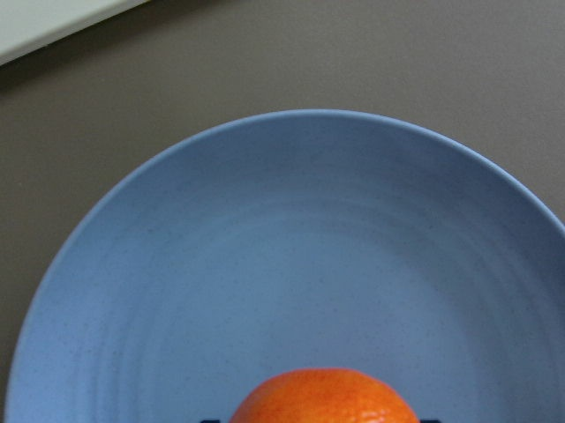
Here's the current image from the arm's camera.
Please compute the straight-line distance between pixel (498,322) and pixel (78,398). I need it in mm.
173 mm
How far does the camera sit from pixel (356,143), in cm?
16.1 cm
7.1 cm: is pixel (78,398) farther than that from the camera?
Yes
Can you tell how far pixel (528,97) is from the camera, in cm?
18.5 cm
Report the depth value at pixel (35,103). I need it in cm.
20.0 cm
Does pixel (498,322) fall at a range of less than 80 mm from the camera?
No
